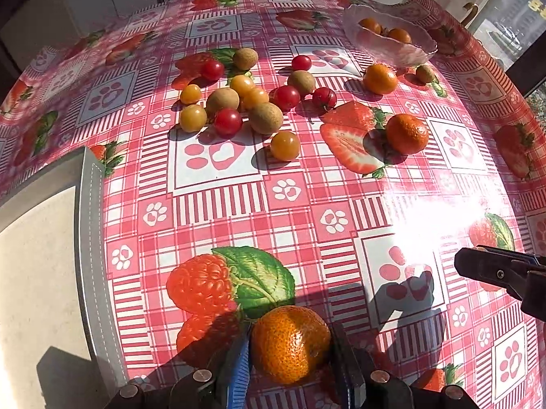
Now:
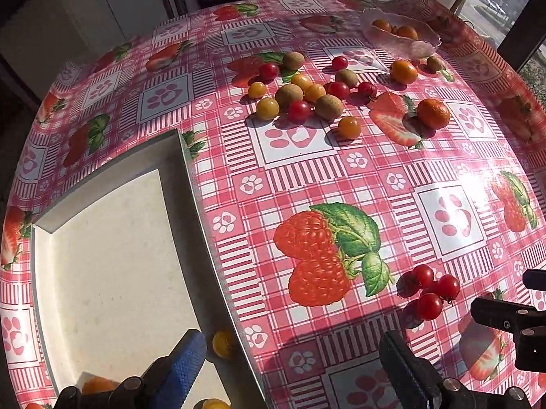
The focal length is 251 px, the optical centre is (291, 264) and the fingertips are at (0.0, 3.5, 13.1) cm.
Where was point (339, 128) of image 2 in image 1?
[270, 145]
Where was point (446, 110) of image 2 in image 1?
[425, 131]
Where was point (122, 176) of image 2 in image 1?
[50, 186]
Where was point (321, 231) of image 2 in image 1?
[220, 282]
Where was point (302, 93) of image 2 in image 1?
[239, 99]
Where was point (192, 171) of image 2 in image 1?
[100, 193]
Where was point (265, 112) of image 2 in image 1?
[186, 123]
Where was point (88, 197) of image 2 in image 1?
[24, 205]
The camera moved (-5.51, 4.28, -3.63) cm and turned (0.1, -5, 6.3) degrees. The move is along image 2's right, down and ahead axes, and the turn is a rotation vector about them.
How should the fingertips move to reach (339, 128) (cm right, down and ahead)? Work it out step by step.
In image 1: (270, 145)
Lens distortion: too large to triangulate
Depth ≈ 20.9 cm
Right of the camera ≈ 4.5 cm
Down from the camera ≈ -12.9 cm
From the fingertips = (right, down, depth) - fingertips = (4.5, -12.9, 20.9) - (0.0, 3.5, 13.1) = (4.5, -16.4, 7.8) cm
If I closed now, would that point be between the fingertips? no
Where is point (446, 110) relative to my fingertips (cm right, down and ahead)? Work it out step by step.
In image 1: (425, 131)
Lens distortion: too large to triangulate
Depth ≈ 19.5 cm
Right of the camera ≈ 16.8 cm
Down from the camera ≈ -16.6 cm
From the fingertips = (right, down, depth) - fingertips = (16.8, -16.6, 19.5) - (0.0, 3.5, 13.1) = (16.8, -20.1, 6.4) cm
If I closed now, would that point be between the fingertips? no
